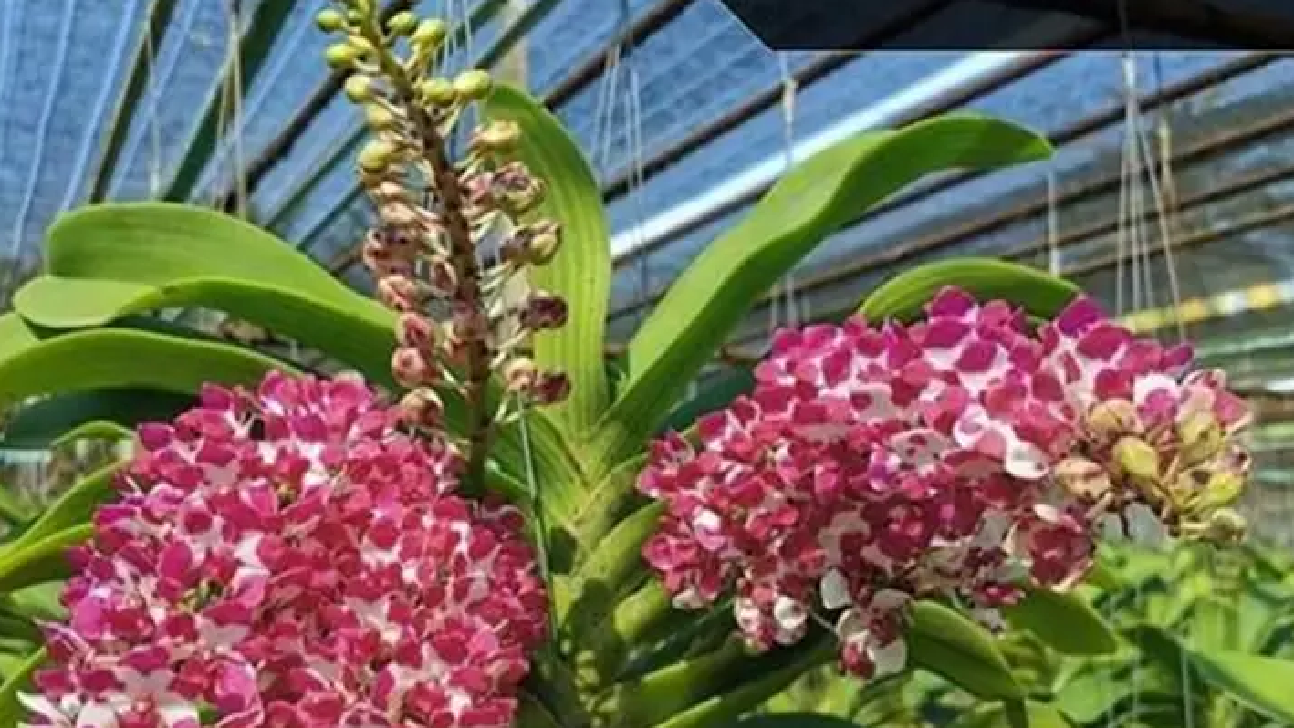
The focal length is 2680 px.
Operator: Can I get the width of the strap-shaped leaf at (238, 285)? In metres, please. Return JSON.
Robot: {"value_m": 0.05}
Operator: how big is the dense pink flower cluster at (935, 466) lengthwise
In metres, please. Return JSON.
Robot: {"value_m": 0.28}
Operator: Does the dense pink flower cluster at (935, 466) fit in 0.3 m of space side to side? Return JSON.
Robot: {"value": true}
